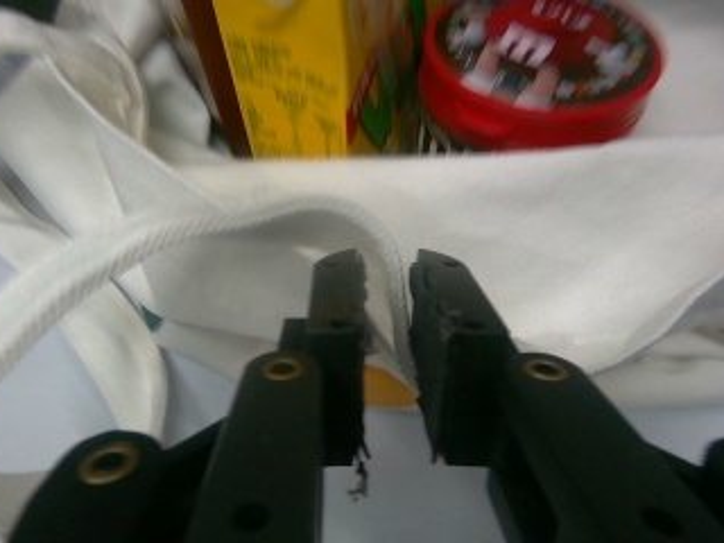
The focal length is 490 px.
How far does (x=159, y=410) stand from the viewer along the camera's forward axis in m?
0.151

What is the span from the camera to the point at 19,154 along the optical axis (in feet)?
0.533

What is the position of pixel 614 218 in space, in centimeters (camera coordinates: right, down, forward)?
(6.7, -1.4, 13.4)

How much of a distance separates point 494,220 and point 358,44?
0.191 ft

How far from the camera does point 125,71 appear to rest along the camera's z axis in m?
0.166

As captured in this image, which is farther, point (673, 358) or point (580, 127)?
point (673, 358)

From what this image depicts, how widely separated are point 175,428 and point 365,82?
12.0cm

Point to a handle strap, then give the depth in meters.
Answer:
(170, 229), 0.087 meters

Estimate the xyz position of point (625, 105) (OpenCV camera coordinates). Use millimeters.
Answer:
(65, -41, 124)

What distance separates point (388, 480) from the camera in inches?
5.75

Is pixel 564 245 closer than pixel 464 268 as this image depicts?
No

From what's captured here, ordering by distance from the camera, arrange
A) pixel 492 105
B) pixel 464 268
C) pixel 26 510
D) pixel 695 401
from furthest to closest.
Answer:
1. pixel 695 401
2. pixel 492 105
3. pixel 464 268
4. pixel 26 510

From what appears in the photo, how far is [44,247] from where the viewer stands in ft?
0.608

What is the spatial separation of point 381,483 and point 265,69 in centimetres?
12.5

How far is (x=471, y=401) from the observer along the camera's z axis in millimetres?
76

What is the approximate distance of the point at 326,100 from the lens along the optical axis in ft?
0.442

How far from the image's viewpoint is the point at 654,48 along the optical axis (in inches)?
5.32

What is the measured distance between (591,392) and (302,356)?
0.128 ft
